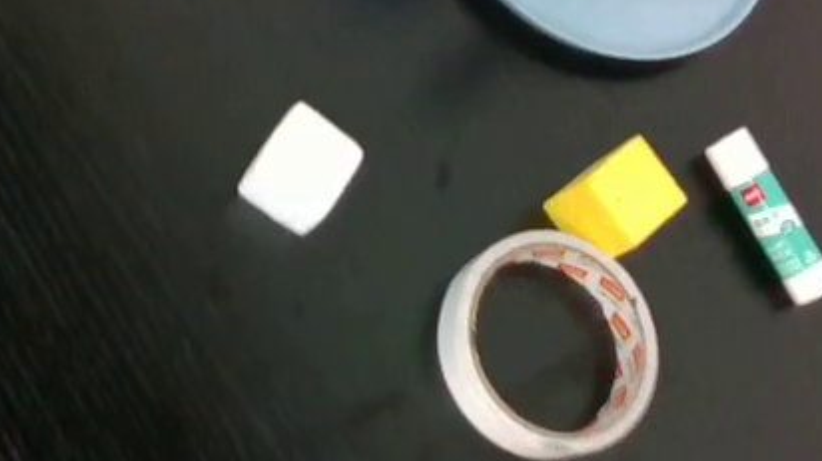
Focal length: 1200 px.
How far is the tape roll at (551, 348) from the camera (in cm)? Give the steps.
Actual span ≈ 9.4 cm
Opposite edges: (519, 233), (575, 456)
Span in pixels = √((575 - 519)² + (456 - 233)²) = 230 px
Distance from the camera = focal length × actual span / span in pixels = 1200 × 9.4 / 230 = 49.0 cm
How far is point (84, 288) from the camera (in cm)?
45.3
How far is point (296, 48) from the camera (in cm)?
50.6
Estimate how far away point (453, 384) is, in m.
0.490
